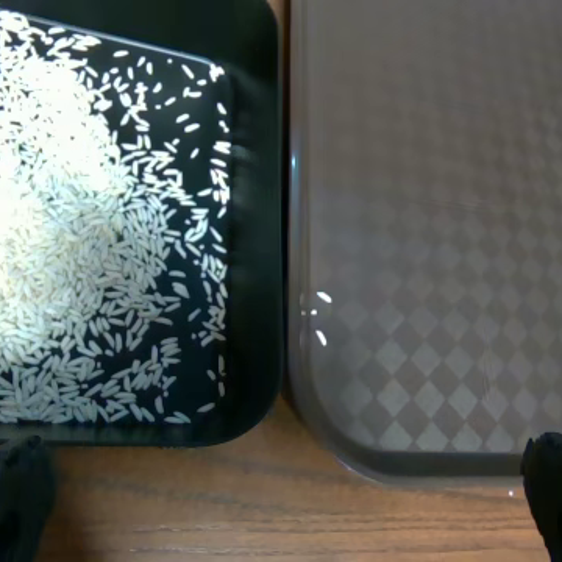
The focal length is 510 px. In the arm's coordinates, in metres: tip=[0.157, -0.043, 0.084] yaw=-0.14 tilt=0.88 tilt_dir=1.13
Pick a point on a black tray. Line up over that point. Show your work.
Black tray: pixel (222, 30)
Spot straight below the gripper: (188, 468)
Offset right in the image: about -0.003 m
Offset up in the image: about 0.187 m
Image right, in the arm's axes = (cos(yaw), sin(yaw)) = (cos(-0.14), sin(-0.14)) = (0.990, -0.140)
Image up, in the arm's axes = (-sin(yaw), cos(yaw)) = (0.140, 0.990)
Move = offset right * image right + offset up * image up = -0.003 * (0.990, -0.140) + 0.187 * (0.140, 0.990) = (0.023, 0.186) m
Goal = tip + move = (0.157, -0.043) + (0.023, 0.186) = (0.180, 0.143) m
Length of the move = sqrt(0.023^2 + 0.186^2) = 0.187 m
Already lined up (within 0.02 m)? 0.187 >= 0.02, so no
